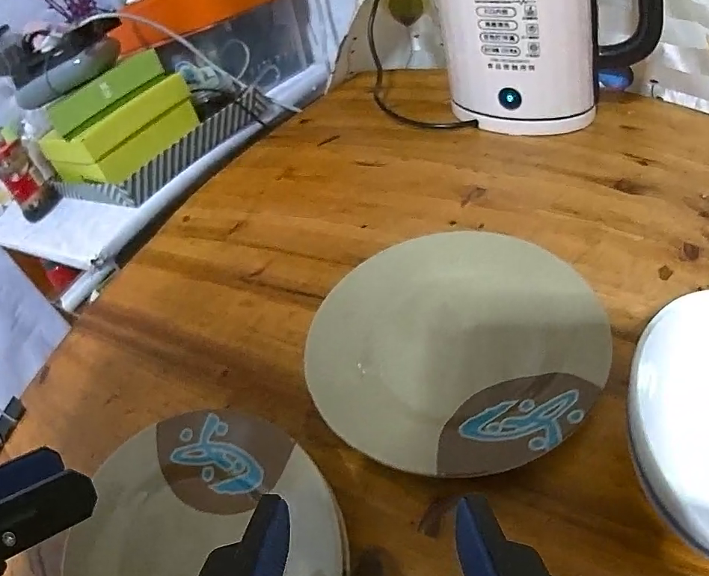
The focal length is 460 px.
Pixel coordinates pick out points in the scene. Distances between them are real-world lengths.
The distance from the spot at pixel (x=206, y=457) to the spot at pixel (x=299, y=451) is 2.0 in.
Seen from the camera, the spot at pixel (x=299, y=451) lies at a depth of 7.2 in.
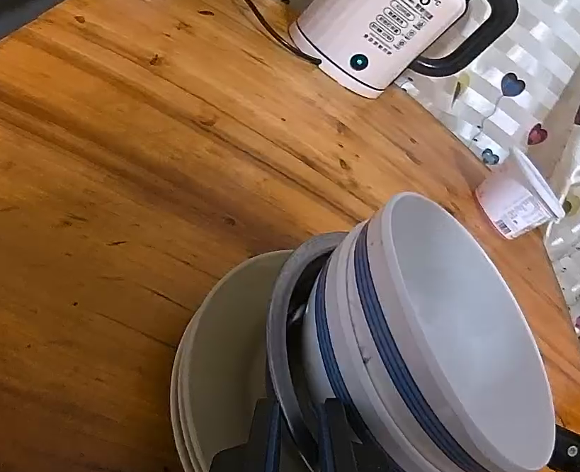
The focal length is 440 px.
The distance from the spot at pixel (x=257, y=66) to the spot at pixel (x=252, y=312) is 11.3 in.
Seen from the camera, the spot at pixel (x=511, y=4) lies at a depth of 17.6 in.
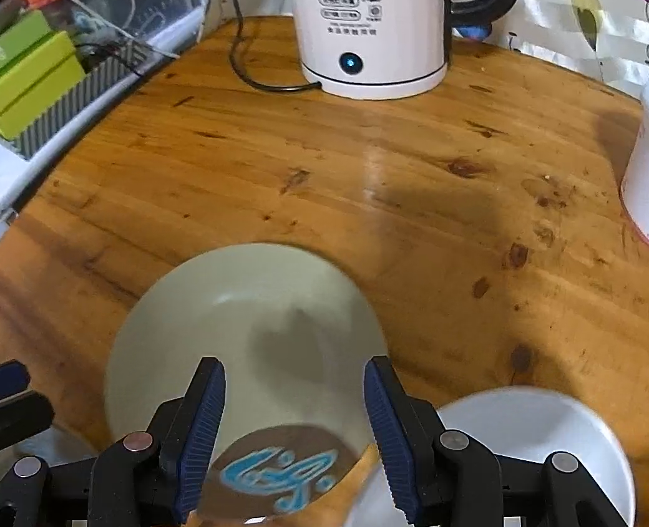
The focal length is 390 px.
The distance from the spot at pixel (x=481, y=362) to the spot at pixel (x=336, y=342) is 3.1 in.
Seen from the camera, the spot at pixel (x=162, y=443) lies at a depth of 2.9 in.
